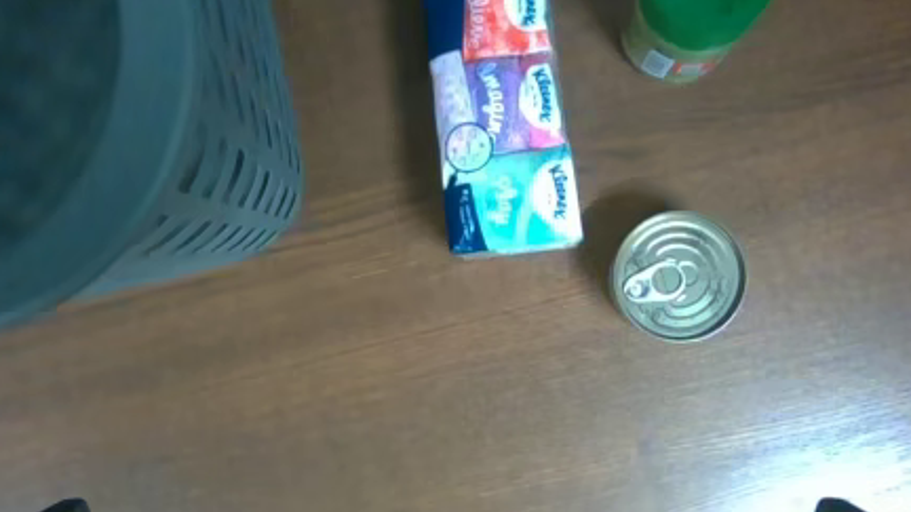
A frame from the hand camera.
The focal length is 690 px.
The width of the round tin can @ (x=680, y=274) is 8 centimeters.
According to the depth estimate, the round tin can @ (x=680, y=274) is 40 centimeters from the camera.
